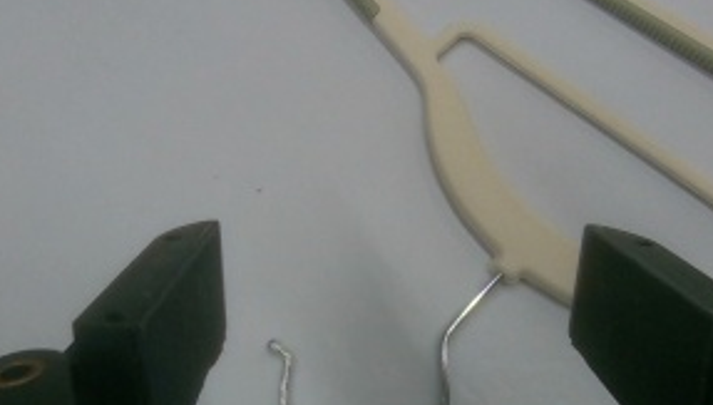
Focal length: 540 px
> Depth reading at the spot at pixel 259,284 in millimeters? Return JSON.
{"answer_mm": 166}
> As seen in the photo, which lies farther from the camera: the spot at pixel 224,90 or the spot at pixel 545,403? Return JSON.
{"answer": "spot at pixel 224,90"}
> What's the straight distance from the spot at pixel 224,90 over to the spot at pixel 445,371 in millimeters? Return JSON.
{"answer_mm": 125}
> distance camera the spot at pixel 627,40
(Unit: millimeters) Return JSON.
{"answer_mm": 215}
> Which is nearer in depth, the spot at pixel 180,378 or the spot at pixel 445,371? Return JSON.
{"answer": "spot at pixel 180,378"}
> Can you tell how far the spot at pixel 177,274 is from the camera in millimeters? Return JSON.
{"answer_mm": 77}
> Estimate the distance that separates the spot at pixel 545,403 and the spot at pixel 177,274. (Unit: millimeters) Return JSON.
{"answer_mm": 118}
